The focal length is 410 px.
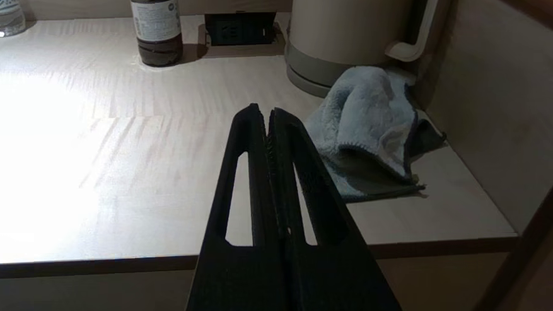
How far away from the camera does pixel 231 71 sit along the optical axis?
0.57 meters

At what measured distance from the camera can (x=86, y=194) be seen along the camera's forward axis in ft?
1.22

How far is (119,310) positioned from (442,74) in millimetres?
407

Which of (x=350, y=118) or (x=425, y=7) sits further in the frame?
(x=425, y=7)

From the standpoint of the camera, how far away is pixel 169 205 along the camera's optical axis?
370 mm

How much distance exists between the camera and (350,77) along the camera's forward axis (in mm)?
393

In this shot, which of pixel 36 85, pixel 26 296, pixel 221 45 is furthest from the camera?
pixel 221 45

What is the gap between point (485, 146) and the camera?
40.6 centimetres

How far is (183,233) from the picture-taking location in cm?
34.7

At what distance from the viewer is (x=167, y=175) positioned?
1.309 feet

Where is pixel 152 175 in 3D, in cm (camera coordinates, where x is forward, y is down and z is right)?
(39.8, 1.9, -12.4)

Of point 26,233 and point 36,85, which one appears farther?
point 36,85

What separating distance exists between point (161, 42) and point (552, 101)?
44.4cm

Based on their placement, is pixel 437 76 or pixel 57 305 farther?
pixel 437 76

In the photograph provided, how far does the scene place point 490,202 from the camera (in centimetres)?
40.1

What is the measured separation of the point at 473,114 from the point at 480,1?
106 mm

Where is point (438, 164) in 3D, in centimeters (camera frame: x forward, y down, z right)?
(43.9, 0.9, 16.5)

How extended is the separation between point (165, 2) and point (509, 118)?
41.4cm

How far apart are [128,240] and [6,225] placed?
0.11 metres

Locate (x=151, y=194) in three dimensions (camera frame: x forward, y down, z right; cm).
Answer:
(37.8, 3.7, -11.9)

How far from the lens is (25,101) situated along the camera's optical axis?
19.19 inches

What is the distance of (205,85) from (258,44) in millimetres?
147

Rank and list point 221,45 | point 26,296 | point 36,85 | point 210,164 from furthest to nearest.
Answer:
point 221,45
point 36,85
point 210,164
point 26,296
